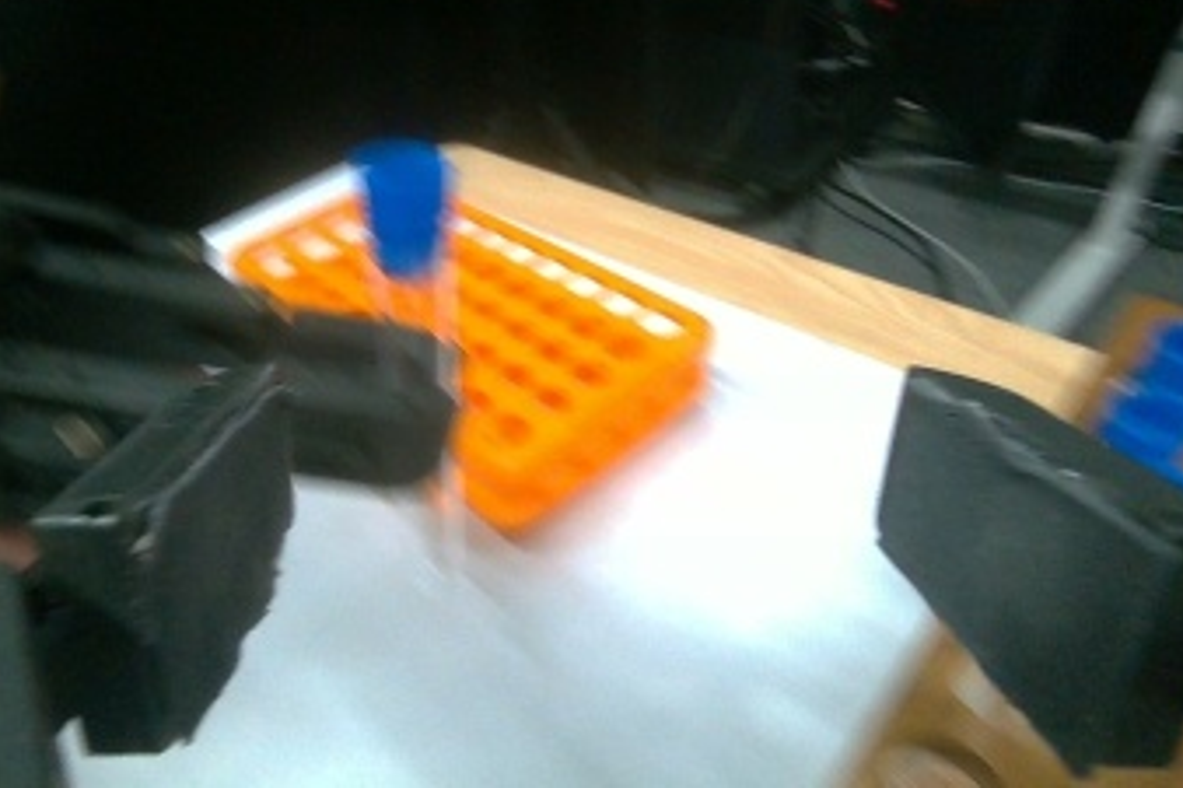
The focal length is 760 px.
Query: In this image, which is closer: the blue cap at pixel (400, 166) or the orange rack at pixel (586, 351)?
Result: The blue cap sits closer.
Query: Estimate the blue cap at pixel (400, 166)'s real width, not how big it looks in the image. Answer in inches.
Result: Close to 0.5 in.
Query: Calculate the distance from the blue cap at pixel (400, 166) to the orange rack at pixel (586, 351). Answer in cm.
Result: Around 20.3 cm.
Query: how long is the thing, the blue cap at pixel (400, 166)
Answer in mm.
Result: around 22 mm
